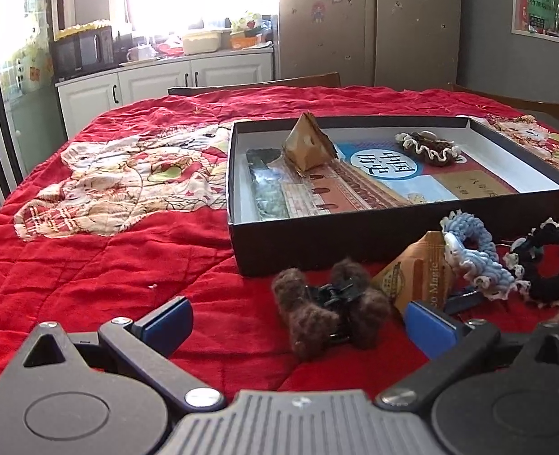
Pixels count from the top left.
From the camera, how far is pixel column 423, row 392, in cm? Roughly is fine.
Looks like 6 cm.
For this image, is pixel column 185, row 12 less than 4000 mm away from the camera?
Yes.
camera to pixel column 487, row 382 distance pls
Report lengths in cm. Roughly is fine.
About 6 cm.
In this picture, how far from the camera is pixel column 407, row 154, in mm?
Estimated at 363 mm.
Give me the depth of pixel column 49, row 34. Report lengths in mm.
The camera is 1567 mm from pixel column 49, row 34.
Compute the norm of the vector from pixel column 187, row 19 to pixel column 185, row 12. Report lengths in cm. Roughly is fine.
About 5 cm apart.
